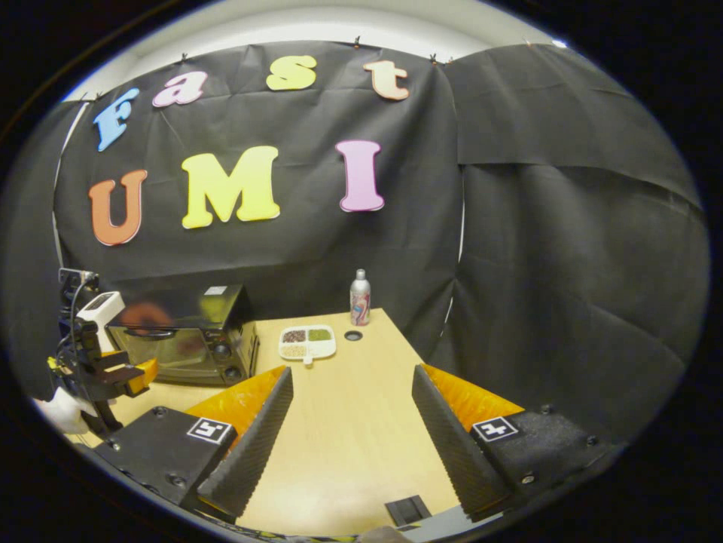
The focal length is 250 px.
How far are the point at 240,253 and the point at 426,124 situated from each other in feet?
2.90

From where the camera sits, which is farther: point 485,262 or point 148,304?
point 485,262

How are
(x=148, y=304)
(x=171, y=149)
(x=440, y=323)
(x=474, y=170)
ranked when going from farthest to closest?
1. (x=440, y=323)
2. (x=474, y=170)
3. (x=171, y=149)
4. (x=148, y=304)

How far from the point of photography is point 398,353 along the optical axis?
1.937ft

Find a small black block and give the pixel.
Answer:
(407, 510)

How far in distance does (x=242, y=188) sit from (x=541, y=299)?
1008mm

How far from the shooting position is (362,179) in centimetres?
74.7

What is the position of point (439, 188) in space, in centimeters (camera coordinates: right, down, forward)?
(29.8, -35.4, 83.0)

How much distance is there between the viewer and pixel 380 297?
883 mm

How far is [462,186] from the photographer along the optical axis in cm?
84.2

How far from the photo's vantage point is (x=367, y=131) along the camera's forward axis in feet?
2.35

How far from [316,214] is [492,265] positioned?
2.071 feet

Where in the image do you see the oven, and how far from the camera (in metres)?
[185, 331], 0.361 metres

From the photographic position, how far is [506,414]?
0.07m

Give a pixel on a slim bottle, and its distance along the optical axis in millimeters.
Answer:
(359, 298), 690 millimeters

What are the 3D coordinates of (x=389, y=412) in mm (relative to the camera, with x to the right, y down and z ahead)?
(60, 316, 397)

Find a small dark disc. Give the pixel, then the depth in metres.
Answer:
(354, 335), 0.676 metres

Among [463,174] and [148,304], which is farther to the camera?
[463,174]

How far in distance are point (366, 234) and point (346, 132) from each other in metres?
0.43

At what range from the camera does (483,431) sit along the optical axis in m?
0.06

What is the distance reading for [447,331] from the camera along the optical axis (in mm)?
1000
